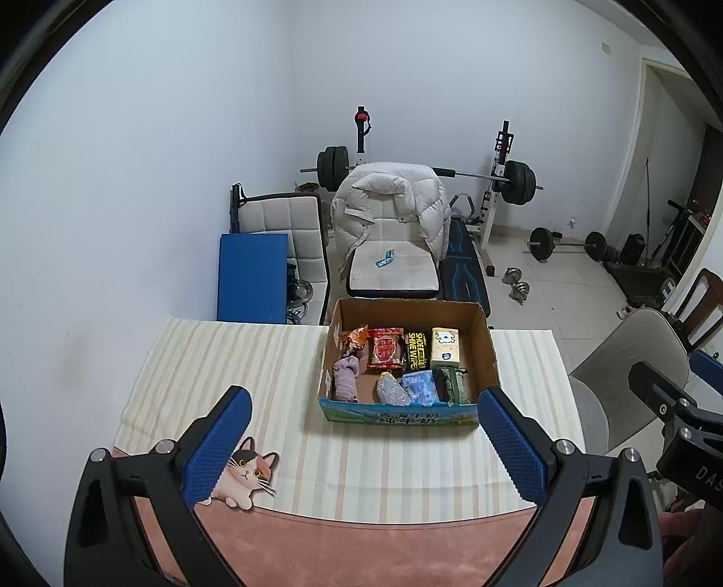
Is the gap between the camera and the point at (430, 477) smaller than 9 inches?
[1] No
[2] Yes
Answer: [1]
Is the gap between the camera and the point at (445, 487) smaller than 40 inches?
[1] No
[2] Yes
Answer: [2]
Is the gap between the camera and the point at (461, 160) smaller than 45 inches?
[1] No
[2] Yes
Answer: [1]
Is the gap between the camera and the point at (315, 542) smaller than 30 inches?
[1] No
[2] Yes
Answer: [2]
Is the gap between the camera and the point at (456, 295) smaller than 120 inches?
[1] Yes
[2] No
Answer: [1]
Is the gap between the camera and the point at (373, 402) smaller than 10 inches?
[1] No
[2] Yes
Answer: [1]
